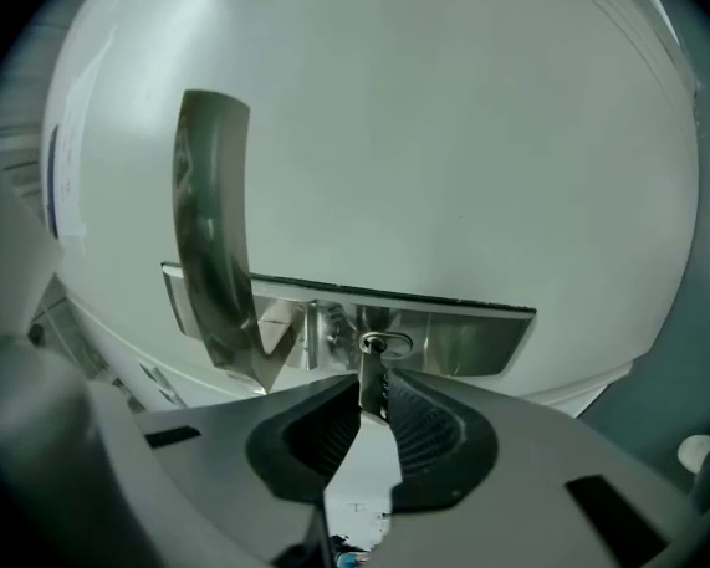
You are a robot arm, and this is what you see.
Question: What is the distance between the camera and the white door @ (445, 139)? Answer in centimeters. Number only.
Answer: 9.1

Question: Range to the metal plate @ (478, 338)? Answer in centimeters. Number only.
Answer: 13.7

Question: From the camera's point of view, is the lock @ (384, 344) more than 8cm away? Answer yes or no.
Answer: Yes

Question: Tell me which of pixel (496, 311) and pixel (343, 378) sits nearer to the lens.
Answer: pixel (343, 378)

